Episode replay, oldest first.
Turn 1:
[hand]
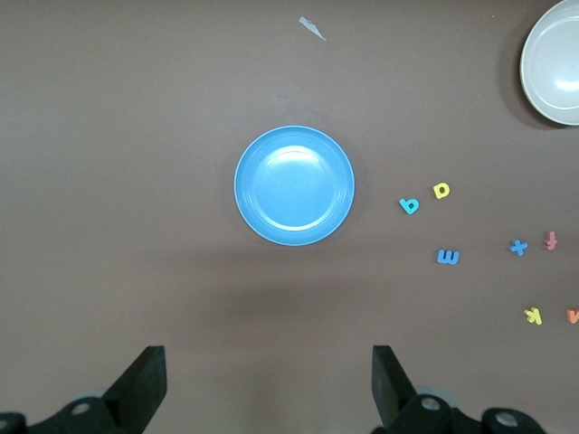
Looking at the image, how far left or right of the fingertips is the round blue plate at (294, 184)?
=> The arm's lateral step to align the jaws with the round blue plate at (294, 184) is 1.3 centimeters to the right.
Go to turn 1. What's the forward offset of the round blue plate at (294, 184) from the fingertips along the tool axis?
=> Along the gripper's pointing direction, the round blue plate at (294, 184) lies ahead of the fingertips by 43.9 centimeters.
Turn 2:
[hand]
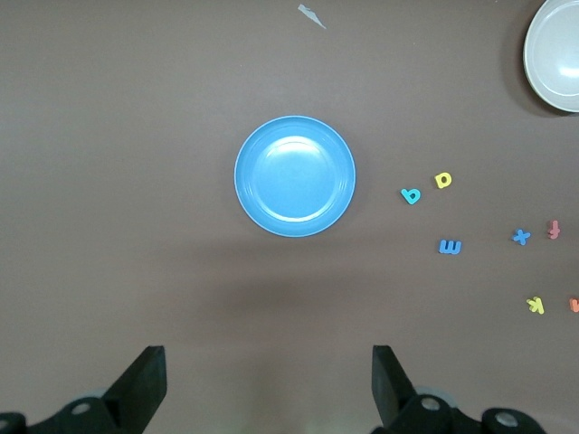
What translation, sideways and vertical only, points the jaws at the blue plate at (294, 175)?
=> In the plane at right angles to the fingers, the tool must move to align with the blue plate at (294, 175) by 1.3 centimeters to the right and 10.0 centimeters up.
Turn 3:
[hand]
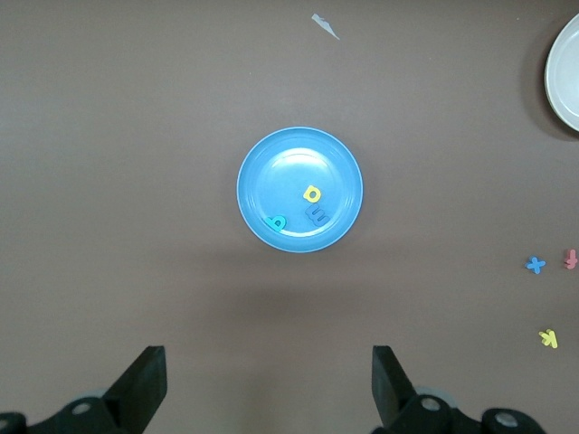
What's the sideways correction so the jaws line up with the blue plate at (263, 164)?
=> Seen from the wrist camera, the blue plate at (263, 164) is offset from the fingertips by 3.7 centimeters to the left.
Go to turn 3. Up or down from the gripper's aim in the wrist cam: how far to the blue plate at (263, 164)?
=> In the wrist camera image, the vertical offset of the blue plate at (263, 164) from the gripper's pointing line is 11.8 centimeters up.
